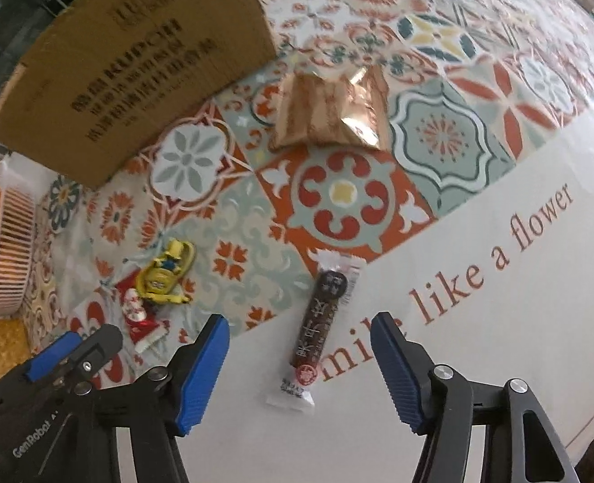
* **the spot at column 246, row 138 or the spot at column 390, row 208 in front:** the spot at column 390, row 208
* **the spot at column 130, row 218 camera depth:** 22 centimetres
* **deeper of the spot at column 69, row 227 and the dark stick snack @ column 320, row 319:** the spot at column 69, row 227
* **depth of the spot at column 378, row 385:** 16 centimetres
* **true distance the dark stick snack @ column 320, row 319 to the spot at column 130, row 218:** 19 centimetres
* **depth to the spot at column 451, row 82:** 18 centimetres
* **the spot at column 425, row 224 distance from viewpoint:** 17 centimetres
